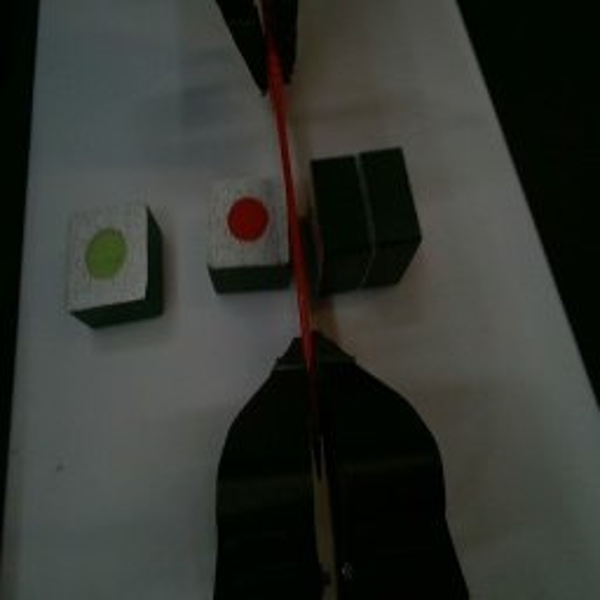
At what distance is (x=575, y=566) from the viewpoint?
5.89 inches

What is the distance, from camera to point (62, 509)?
0.15 meters

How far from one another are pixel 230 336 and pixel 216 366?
0.01 metres

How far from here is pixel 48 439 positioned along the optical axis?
0.16 meters

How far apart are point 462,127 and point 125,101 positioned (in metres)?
0.19

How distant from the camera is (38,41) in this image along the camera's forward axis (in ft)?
0.68

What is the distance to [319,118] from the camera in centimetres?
19.7

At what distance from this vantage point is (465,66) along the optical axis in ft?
0.68

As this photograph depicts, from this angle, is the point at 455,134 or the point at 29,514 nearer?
the point at 29,514

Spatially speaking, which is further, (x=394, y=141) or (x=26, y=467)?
(x=394, y=141)

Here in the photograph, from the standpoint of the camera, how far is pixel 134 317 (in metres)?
0.16

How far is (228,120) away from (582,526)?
0.22 metres

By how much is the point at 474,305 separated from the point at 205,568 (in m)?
0.15

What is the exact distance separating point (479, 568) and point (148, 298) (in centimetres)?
16.2

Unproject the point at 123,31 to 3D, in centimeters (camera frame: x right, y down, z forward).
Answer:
(-10.4, -12.1, 20.9)

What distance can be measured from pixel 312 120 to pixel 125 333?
12.6 cm

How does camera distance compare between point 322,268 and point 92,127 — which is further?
point 92,127

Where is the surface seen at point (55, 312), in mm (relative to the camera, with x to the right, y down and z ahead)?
(-116, 2, 170)

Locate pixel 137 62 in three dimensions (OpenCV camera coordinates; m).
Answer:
(-0.093, -0.105, 0.205)

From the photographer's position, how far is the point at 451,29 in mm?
215

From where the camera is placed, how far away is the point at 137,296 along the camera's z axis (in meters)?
0.15
